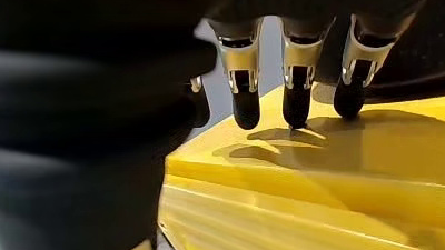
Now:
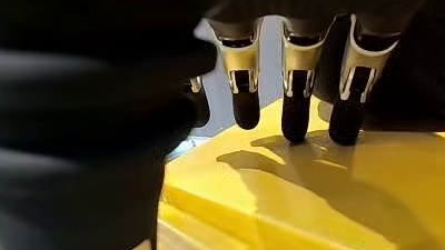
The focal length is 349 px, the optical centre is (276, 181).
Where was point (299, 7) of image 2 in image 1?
on the gripper
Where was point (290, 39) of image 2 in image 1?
on the gripper
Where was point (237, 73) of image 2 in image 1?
on the gripper
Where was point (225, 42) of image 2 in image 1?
on the gripper
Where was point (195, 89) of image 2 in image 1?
on the gripper
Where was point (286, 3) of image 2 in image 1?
on the gripper
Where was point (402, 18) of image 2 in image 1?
on the gripper
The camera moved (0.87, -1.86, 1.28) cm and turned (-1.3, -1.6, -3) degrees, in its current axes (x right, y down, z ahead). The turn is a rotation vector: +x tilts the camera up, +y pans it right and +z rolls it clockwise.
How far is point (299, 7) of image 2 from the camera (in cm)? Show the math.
Same point in image 1: it moves with the camera, so can't triangulate
Depth by eye ≈ 8.3 cm
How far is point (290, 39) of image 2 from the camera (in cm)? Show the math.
Same point in image 1: it moves with the camera, so can't triangulate
Depth by eye ≈ 13.2 cm
